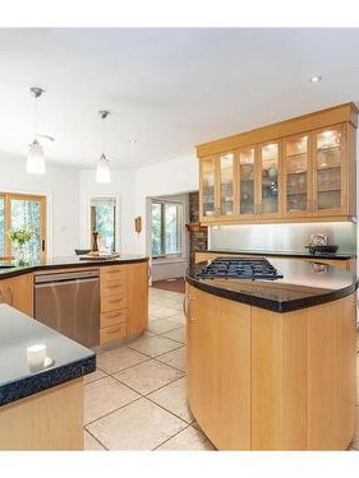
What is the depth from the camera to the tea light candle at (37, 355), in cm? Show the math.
Opposite edges: (36, 344), (36, 369)
Actual span across the line of sight ~ 5.1 cm
Span in the image = 369 - 344 = 25 px
Focal length ~ 290 px
Distance = focal length * actual span / span in the image = 290 * 5.1 / 25 = 59.2 cm
